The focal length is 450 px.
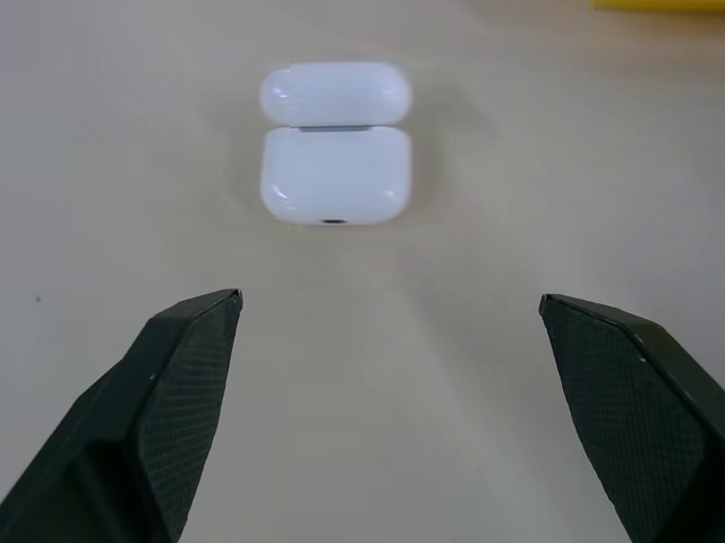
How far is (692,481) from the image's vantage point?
0.058 m

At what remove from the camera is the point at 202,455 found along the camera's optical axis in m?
0.076

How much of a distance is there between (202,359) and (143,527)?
26 millimetres

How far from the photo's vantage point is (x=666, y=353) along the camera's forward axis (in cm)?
6.8

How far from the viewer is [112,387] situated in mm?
62

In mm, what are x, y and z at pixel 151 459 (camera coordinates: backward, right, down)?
(-59, -28, 25)

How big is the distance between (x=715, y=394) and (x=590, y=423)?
24 millimetres

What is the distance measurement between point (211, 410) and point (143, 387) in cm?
2.2

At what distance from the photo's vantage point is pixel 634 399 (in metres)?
0.069

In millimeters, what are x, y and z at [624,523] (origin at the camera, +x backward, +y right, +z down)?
(-70, 42, 40)

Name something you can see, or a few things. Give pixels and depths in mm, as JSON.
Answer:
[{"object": "case", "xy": [334, 140], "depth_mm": 173}]

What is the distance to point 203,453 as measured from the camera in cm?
7.7

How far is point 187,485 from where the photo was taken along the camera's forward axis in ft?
0.229

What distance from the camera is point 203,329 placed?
0.078 meters
